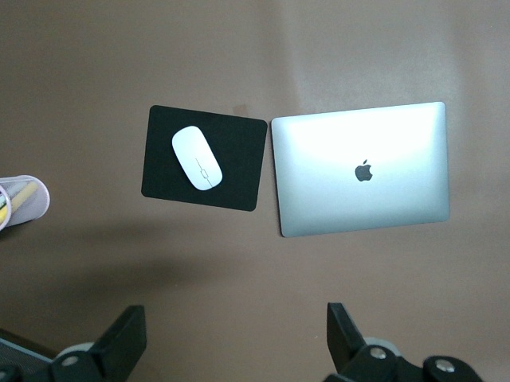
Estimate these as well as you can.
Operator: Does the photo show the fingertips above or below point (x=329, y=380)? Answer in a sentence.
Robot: The fingertips appear above point (x=329, y=380) in the photo.
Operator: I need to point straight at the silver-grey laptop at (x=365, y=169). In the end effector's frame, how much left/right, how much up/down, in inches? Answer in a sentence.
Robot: In the gripper's own frame, pointing the fingers straight at the silver-grey laptop at (x=365, y=169) calls for a shift of 8 in to the right and 3 in up.
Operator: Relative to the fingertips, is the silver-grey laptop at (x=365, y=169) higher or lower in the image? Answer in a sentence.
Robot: The silver-grey laptop at (x=365, y=169) is higher in the image.
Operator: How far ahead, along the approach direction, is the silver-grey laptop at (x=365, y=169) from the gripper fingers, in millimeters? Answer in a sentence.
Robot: Projected onto the approach axis, the distance from the fingertips to the silver-grey laptop at (x=365, y=169) comes to 384 mm.
